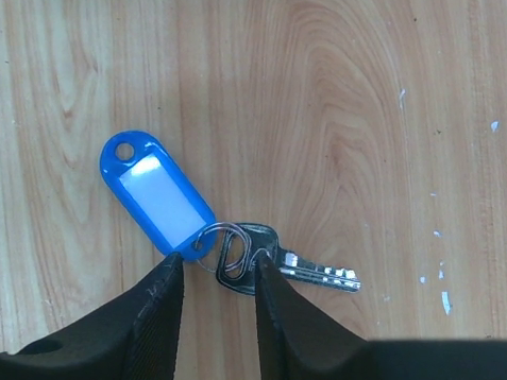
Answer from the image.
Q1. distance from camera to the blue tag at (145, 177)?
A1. The camera is 14.8 cm from the blue tag at (145, 177).

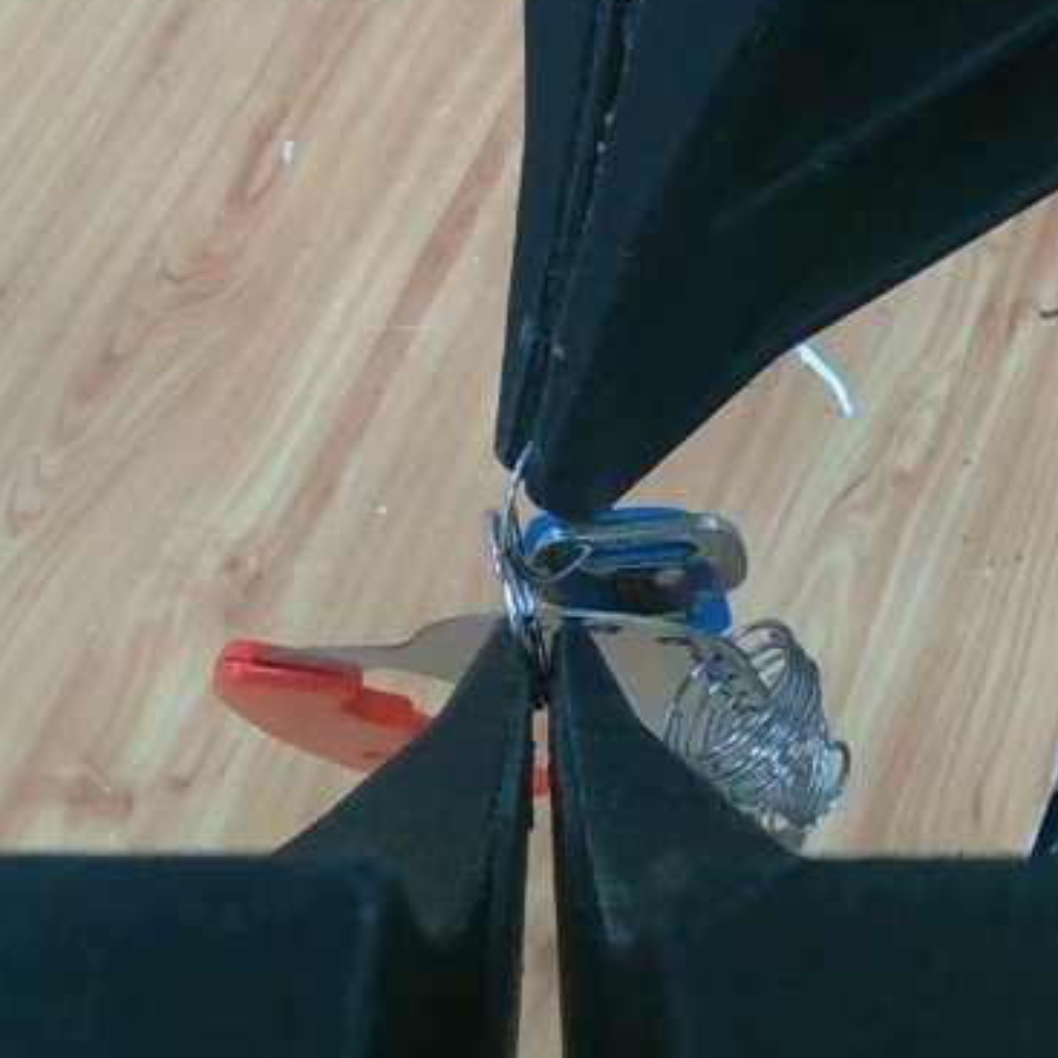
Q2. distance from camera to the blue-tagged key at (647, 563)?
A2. The camera is 15.0 cm from the blue-tagged key at (647, 563).

